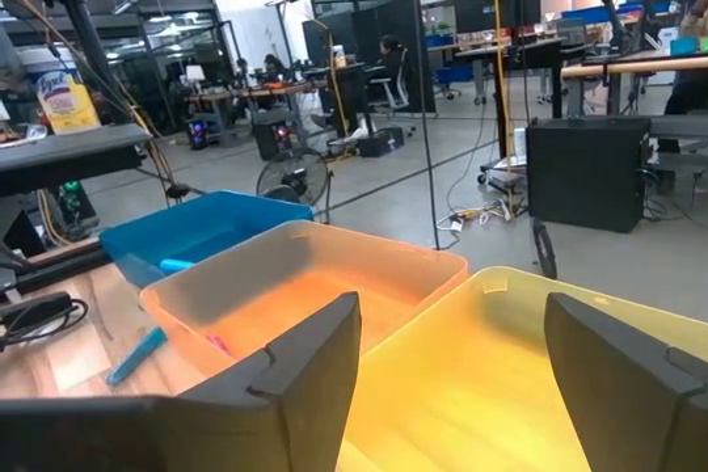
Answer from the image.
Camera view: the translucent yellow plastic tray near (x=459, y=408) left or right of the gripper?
Right.
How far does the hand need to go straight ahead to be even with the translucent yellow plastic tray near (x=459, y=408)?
About 0.141 meters.
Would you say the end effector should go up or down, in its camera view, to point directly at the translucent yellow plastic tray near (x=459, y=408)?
Down.
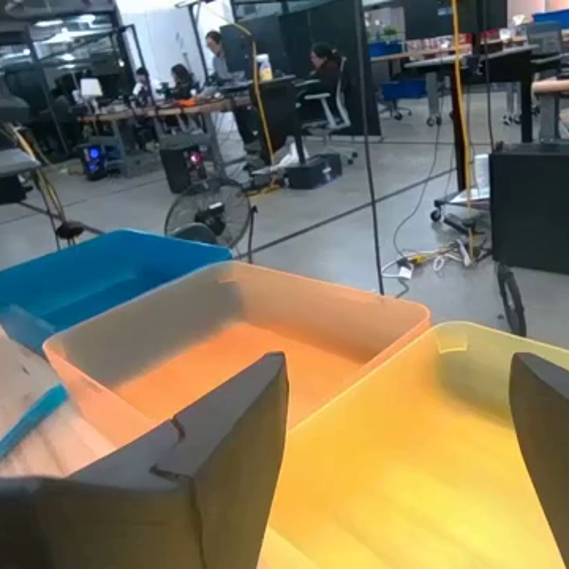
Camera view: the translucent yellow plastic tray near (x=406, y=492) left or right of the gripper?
Right.
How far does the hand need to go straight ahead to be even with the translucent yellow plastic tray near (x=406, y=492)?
About 0.141 meters.
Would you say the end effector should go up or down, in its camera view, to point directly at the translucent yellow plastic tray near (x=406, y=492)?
Down.
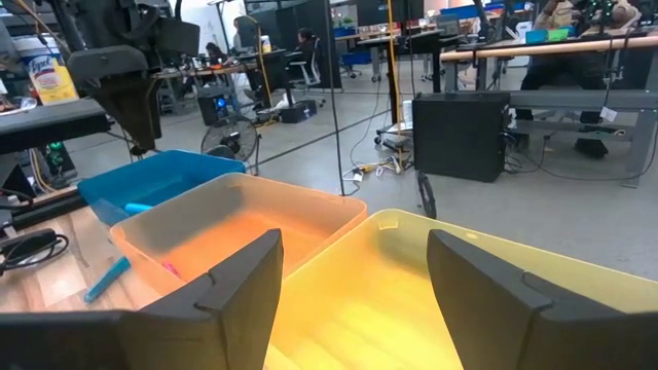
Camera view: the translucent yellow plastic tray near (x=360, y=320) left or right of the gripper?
Right.
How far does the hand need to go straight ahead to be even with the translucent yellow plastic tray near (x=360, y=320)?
About 0.141 meters.
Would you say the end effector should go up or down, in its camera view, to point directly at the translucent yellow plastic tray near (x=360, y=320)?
Down.
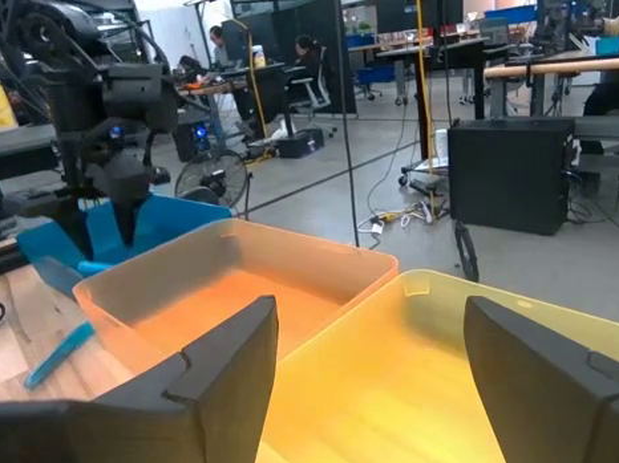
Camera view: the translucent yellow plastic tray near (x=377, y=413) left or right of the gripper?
Right.
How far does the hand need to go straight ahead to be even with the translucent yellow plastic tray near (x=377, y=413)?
About 0.141 meters.
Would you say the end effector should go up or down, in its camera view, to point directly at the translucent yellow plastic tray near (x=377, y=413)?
Down.
